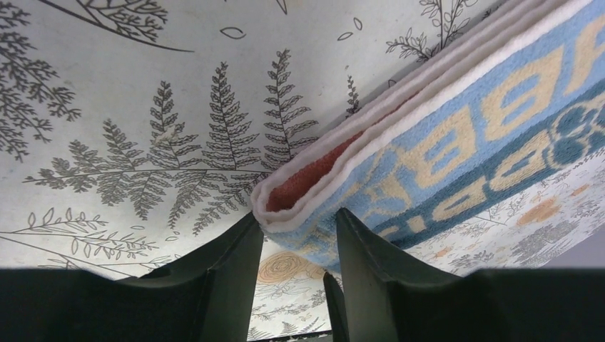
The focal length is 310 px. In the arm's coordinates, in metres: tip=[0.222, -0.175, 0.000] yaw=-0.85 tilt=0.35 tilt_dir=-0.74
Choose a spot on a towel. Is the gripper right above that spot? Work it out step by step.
Towel: at (488, 121)
Where the gripper would land: (298, 214)
Error right in the image ≈ 0.084 m
Error up in the image ≈ 0.042 m
Image right, in the arm's axes = (cos(yaw), sin(yaw)) = (cos(-0.85), sin(-0.85)) = (0.660, -0.751)
Image up, in the arm's axes = (-sin(yaw), cos(yaw)) = (0.751, 0.660)
Move = error right × image right + error up × image up = 0.084 × (0.660, -0.751) + 0.042 × (0.751, 0.660) = (0.087, -0.035) m
New position = tip + move = (0.222, -0.175) + (0.087, -0.035) = (0.309, -0.210) m
Length of the move = √(0.087² + (-0.035)²) = 0.094 m
Lined up (within 0.02 m)? 0.094 ≥ 0.02, so no
